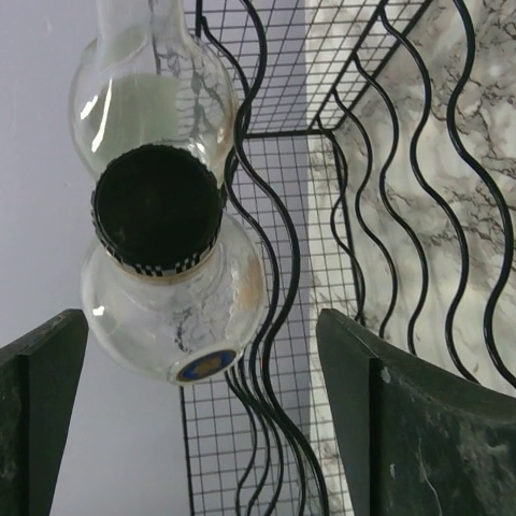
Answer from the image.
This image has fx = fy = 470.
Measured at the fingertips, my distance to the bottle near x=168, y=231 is 0.06m.
